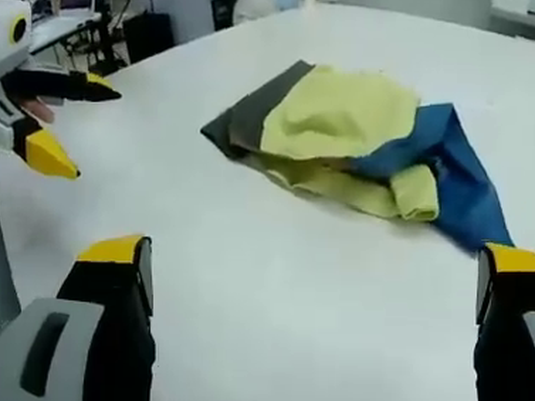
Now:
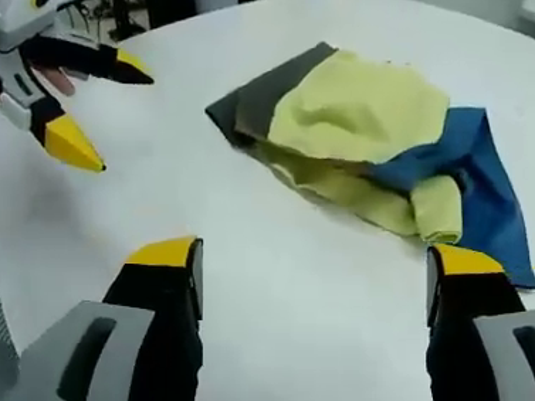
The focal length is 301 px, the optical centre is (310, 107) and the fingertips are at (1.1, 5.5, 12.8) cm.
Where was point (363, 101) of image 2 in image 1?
[342, 108]
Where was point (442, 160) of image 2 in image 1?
[415, 151]
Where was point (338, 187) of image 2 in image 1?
[328, 183]
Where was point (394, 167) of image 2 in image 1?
[375, 160]
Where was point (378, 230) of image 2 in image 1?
[366, 216]
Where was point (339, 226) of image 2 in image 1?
[330, 216]
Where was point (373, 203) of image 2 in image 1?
[358, 193]
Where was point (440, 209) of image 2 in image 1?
[417, 191]
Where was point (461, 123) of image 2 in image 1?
[431, 118]
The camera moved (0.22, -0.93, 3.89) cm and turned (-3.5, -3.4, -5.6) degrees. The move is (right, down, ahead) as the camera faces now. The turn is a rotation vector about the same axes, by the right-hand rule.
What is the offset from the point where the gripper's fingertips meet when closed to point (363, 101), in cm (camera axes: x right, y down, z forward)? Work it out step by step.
Match in image 1: (342, 108)
Lens distortion: small
With the camera's turn undone = (342, 108) rotated by (3.5, 3.4, 5.6) degrees = (361, 94)
Parallax in y = 94 - 101 = -7 px, too small to triangulate
Depth ~ 30.5 cm
Right of the camera = (x - centre x) * depth / focal length = (363 - 310) * 30.5 / 301 = 5.4 cm
Down from the camera = (y - centre y) * depth / focal length = (101 - 107) * 30.5 / 301 = -0.6 cm
Offset = (right, down, depth) - fingertips = (5.4, -0.6, 30.5) - (1.1, 5.5, 12.8) = (4.3, -6.1, 17.7) cm
Is that point where the fingertips would close? no
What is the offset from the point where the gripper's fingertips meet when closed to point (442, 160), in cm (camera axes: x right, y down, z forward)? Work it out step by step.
Match in image 1: (415, 151)
Lens distortion: too large to triangulate
Depth ~ 24.0 cm
Right of the camera ~ 11.4 cm
Down from the camera ~ 4.6 cm
Offset = (right, down, depth) - fingertips = (11.4, 4.6, 24.0) - (1.1, 5.5, 12.8) = (10.3, -0.9, 11.2) cm
Is that point where the fingertips would close? no
